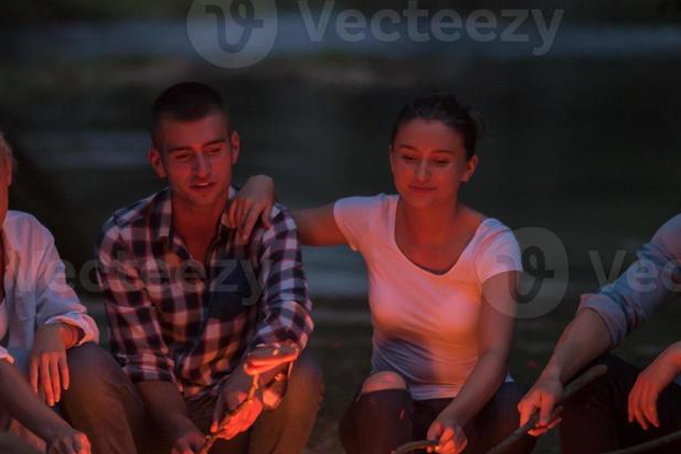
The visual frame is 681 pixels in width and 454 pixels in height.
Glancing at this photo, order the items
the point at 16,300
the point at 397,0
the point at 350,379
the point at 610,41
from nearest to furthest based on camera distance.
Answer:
1. the point at 16,300
2. the point at 350,379
3. the point at 610,41
4. the point at 397,0

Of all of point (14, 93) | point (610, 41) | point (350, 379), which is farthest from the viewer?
point (610, 41)

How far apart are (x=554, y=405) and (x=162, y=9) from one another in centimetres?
3236

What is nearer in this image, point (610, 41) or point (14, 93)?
point (14, 93)

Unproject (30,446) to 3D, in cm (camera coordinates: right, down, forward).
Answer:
(-66, 46, 357)

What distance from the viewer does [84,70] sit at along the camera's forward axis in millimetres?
24441

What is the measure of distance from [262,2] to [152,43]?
8592 millimetres

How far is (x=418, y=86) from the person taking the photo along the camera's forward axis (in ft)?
75.2

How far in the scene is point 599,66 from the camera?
87.2ft

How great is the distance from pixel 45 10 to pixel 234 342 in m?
28.8

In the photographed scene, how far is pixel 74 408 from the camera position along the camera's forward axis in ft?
16.9

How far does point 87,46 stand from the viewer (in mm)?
28503

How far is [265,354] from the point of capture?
16.9 feet

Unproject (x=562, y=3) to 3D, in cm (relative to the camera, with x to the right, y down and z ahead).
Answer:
(485, -488, 3772)

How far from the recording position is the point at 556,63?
27098 mm

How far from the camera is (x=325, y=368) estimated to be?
781cm

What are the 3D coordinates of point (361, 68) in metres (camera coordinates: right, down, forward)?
(0.32, -2.43, 26.28)

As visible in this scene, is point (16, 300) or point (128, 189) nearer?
point (16, 300)

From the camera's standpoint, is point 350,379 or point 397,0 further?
point 397,0

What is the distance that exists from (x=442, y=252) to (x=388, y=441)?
649mm

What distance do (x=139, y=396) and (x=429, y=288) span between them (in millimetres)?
977

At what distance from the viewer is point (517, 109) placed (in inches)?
799

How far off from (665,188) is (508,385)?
9.04 meters
